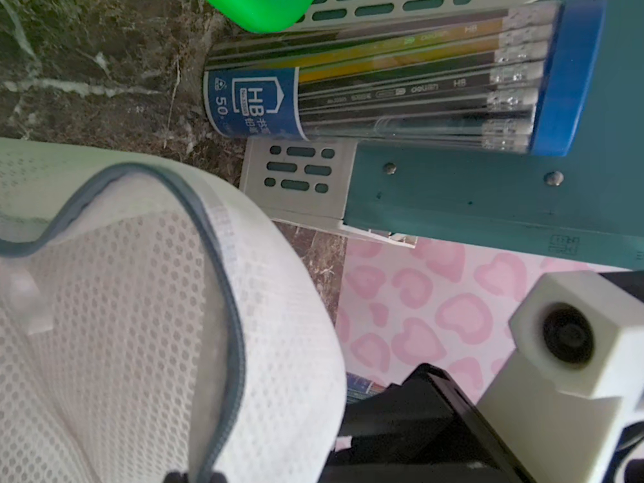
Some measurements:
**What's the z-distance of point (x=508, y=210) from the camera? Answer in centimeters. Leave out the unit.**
29.8

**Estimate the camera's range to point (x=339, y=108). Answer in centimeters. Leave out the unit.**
26.8

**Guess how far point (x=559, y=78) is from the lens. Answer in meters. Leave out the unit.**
0.227

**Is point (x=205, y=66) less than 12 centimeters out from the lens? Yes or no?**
no

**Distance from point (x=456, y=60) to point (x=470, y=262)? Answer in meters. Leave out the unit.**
0.503

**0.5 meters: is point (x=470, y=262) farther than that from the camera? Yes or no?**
yes

